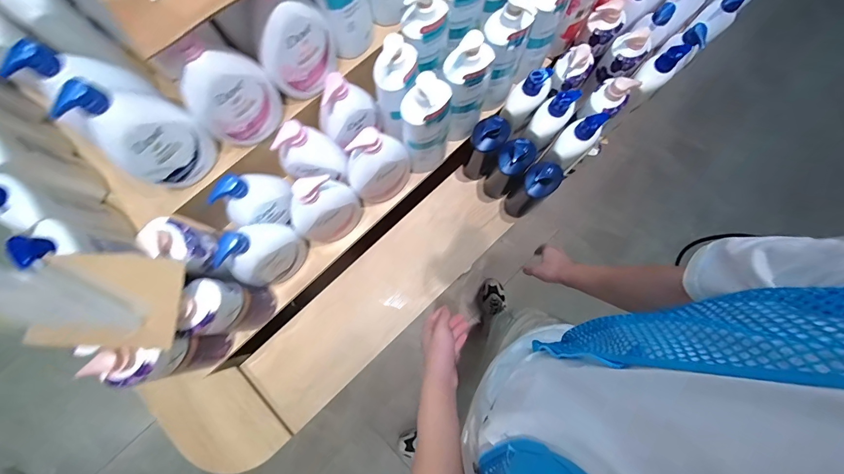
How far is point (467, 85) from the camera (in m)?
0.631
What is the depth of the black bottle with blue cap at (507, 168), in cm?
81.2
